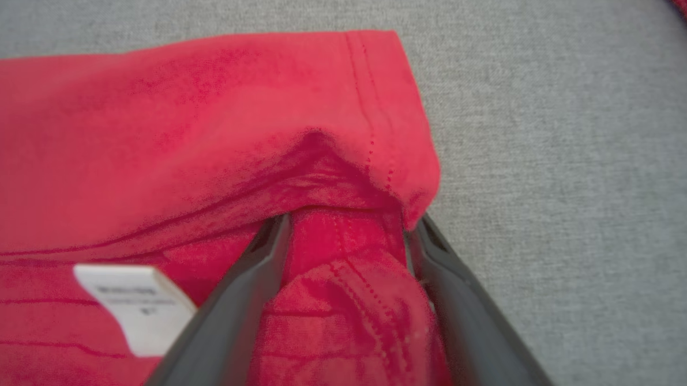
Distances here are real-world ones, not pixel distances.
What's the length of the vector from the spot at (621, 339) to the spot at (487, 118)? A rough figure will do.
Somewhere around 9 centimetres.
Would you say the spot at (520, 280) sits under 4 centimetres away from the camera? Yes or no?
no
From the camera's point of view, is the spot at (455, 276) or the spot at (560, 102) farther away?
The spot at (560, 102), it's more distant.
How far is the spot at (487, 118) from where the picture was taken? A rough figure will do.
Somewhere near 11 centimetres.
Estimate how far from the lens the spot at (621, 339) is. A rough figure will do.
Depth: 10 centimetres.
From this vantage point, how far off is the spot at (508, 292)? A rough figure will do.
It's roughly 10 centimetres from the lens.
I'd like to know the distance between the spot at (520, 280) and the spot at (487, 34). A rough figure will do.
It's about 10 centimetres.
